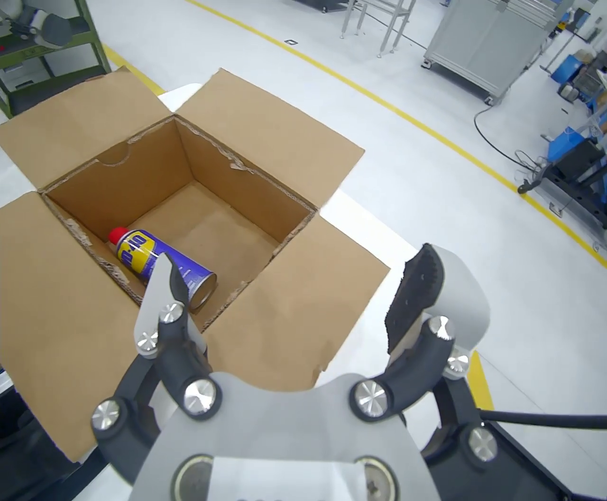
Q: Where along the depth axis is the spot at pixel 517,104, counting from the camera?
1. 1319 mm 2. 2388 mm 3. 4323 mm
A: 2
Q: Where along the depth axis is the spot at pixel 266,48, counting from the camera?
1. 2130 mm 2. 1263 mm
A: 1
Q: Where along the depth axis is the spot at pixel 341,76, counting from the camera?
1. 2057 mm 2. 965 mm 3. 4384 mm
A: 1
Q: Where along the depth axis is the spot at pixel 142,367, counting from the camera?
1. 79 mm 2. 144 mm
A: 1
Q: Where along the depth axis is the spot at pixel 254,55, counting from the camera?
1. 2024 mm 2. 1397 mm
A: 1
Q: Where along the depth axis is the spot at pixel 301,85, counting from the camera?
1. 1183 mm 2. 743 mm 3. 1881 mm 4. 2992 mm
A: 3
